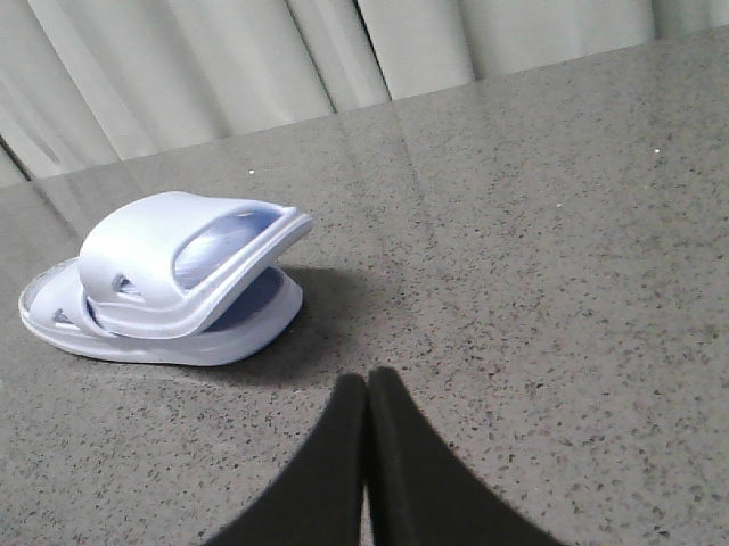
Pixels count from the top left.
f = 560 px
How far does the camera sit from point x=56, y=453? 33 cm
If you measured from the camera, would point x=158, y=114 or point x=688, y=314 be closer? Point x=688, y=314
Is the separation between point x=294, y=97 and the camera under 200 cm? Yep
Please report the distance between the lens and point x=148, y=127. 79 cm
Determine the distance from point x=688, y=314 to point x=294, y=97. 54 cm
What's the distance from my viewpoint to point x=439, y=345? 29 cm
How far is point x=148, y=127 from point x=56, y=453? 57 cm
